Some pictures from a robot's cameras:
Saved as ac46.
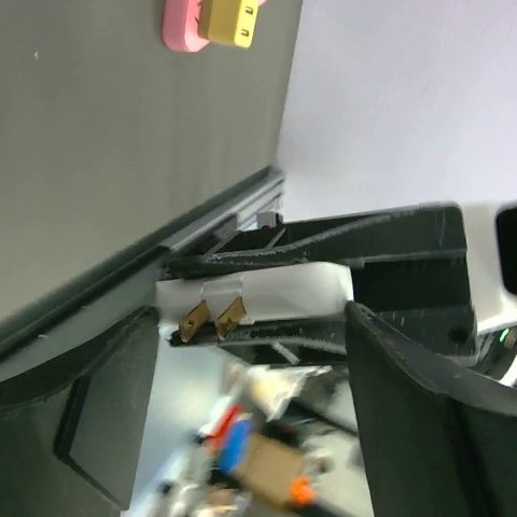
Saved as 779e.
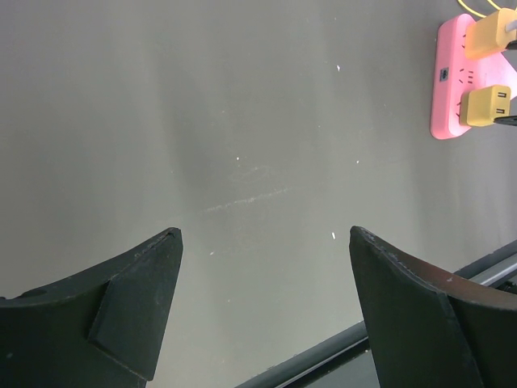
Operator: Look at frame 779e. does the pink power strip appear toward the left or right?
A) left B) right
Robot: B
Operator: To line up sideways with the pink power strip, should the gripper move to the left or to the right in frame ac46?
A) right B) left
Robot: B
